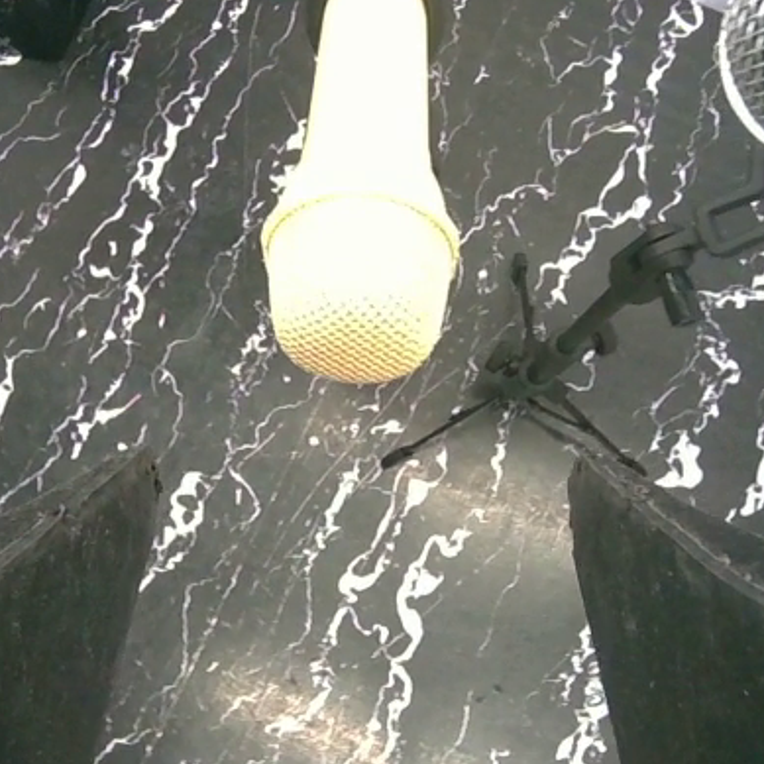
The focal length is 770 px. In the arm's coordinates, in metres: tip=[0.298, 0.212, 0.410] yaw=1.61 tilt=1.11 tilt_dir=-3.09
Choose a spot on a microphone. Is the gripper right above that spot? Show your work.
Microphone: at (358, 240)
Where the gripper would land: (381, 532)
Error right in the image ≈ 0.000 m
Error up in the image ≈ 0.052 m
Image right, in the arm's axes = (cos(yaw), sin(yaw)) = (cos(1.61), sin(1.61)) = (-0.039, 0.999)
Image up, in the arm's axes = (-sin(yaw), cos(yaw)) = (-0.999, -0.039)
Move = error right × image right + error up × image up = 0.000 × (-0.039, 0.999) + 0.052 × (-0.999, -0.039) = (-0.052, -0.002) m
Goal = tip + move = (0.298, 0.212) + (-0.052, -0.002) = (0.246, 0.210) m
Distance to move = √((-0.052)² + (-0.002)²) = 0.052 m
Lined up (within 0.02 m)? 0.052 ≥ 0.02, so no
